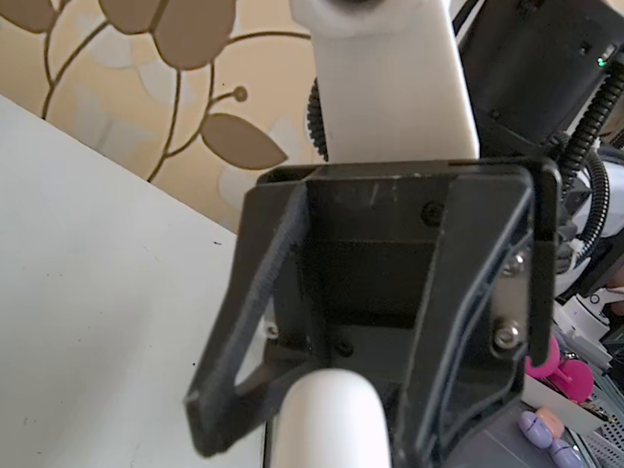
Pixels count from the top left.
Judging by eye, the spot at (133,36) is 593mm from the camera.
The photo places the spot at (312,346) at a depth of 166mm.
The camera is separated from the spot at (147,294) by 439mm.
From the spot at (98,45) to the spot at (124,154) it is 120mm.
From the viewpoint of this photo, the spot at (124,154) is 647mm away.
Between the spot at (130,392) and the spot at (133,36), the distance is 405mm.
